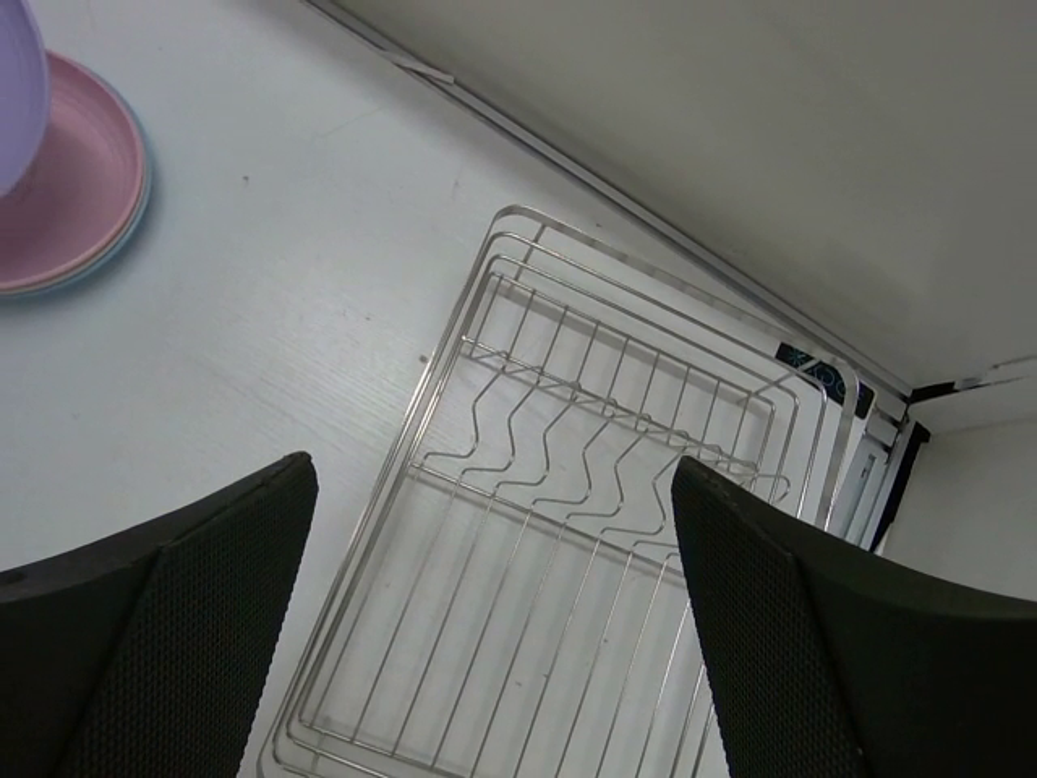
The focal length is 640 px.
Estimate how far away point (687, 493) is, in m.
0.136
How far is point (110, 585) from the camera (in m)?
0.075
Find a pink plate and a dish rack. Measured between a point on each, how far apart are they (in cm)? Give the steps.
Pink plate: at (73, 203), depth ≈ 47.0 cm
Dish rack: at (506, 631), depth ≈ 49.4 cm
Offset across the image ≈ 46.1 cm
Depth offset = 49.4 − 47.0 = 2.4 cm
Straight-line distance = √(offset across the image² + depth offset²) = √(46.1² + 2.4²) = 46.2 cm
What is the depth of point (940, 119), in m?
0.388
